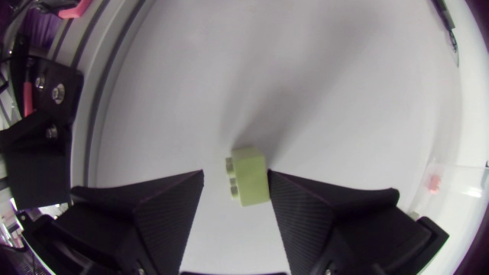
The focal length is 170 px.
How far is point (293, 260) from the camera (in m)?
0.067
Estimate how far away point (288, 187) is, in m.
0.077
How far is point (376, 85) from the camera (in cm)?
13.9
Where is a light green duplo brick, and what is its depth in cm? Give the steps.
Position in the image: (248, 177)
Endpoints: (229, 179), (266, 173)
Size in pixels = sqrt((266 - 229)^2 + (179 - 173)^2) = 37 px
Real size: about 2.4 cm
Distance = focal length * real size / size in pixels = 170 * 2.4 / 37 = 11.0 cm
